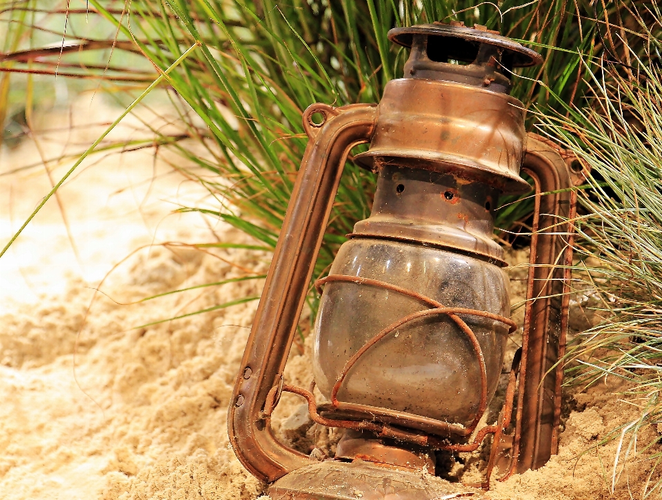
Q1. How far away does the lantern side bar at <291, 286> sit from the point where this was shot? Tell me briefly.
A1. 47.5 centimetres from the camera.

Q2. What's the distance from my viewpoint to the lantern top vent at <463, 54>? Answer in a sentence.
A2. The lantern top vent at <463, 54> sits about 48.2 centimetres away.

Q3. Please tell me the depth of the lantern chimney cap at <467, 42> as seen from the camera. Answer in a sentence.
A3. That's 47.5 centimetres.

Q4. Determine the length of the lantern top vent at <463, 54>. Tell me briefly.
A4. About 6.7 centimetres.

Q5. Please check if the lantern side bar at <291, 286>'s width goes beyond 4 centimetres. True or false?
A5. False

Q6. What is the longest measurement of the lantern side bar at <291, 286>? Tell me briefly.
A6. Around 16.6 centimetres, longest side.

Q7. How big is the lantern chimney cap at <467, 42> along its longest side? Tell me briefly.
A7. around 6.7 centimetres

